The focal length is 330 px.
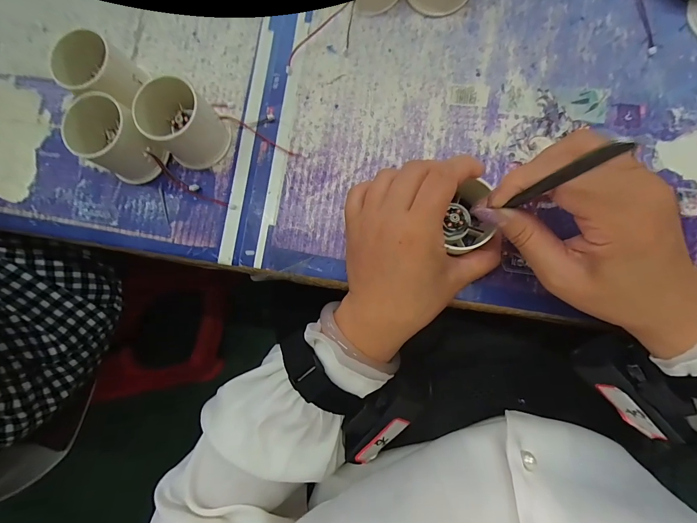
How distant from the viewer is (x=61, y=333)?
0.43 meters

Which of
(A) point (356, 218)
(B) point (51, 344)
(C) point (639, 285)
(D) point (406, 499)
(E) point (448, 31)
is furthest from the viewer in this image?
(B) point (51, 344)

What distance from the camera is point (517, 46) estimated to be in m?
0.27

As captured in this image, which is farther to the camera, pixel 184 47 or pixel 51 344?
pixel 51 344

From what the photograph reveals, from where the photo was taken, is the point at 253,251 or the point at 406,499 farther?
the point at 253,251

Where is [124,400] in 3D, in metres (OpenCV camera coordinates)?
(-0.561, 0.348, 0.828)

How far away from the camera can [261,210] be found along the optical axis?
0.28 metres

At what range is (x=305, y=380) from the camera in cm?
23.5

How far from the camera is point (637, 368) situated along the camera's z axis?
0.675 feet

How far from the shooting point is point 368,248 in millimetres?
223

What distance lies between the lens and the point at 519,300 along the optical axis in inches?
10.06

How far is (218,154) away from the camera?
289 mm

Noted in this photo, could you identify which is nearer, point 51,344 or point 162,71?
point 162,71

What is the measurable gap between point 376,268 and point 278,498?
7.61 inches

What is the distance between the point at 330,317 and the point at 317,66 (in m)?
0.21

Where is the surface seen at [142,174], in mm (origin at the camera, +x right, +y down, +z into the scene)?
(-175, -74, 282)

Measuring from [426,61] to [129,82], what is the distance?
248mm

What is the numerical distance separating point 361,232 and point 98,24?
0.33m

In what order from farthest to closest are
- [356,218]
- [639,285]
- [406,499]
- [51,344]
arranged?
[51,344] > [356,218] > [406,499] > [639,285]

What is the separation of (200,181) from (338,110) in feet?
0.44

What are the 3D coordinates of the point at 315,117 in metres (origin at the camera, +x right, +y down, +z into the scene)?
(-0.028, -0.124, 0.284)

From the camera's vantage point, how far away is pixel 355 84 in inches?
11.12

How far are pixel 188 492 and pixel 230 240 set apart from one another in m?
0.19
